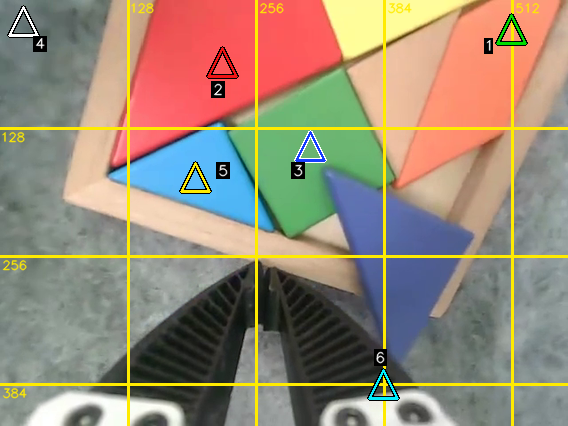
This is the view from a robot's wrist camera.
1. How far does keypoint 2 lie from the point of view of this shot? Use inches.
roughly 4.3 in
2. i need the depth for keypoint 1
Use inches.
roughly 4.4 in
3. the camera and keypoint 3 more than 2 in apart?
yes
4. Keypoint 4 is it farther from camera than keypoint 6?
yes
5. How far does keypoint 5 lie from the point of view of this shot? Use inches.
roughly 4.5 in
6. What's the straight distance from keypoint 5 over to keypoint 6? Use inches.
roughly 2.8 in
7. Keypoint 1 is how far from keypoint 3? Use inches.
roughly 2.5 in
